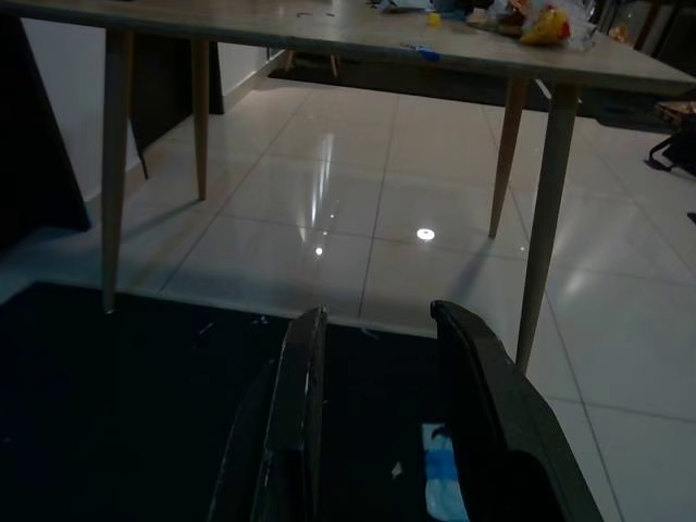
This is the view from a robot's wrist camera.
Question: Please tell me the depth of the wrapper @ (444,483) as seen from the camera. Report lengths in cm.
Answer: Close to 78.3 cm.

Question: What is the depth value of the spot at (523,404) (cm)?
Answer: 7.1 cm or so.

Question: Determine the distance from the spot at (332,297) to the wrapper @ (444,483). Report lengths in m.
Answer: They're about 0.524 m apart.

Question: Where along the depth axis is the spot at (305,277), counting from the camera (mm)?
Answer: It's roughly 1218 mm from the lens.

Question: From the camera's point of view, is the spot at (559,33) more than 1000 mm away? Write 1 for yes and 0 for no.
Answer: 0

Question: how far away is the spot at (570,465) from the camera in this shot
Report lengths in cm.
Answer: About 6.4 cm.

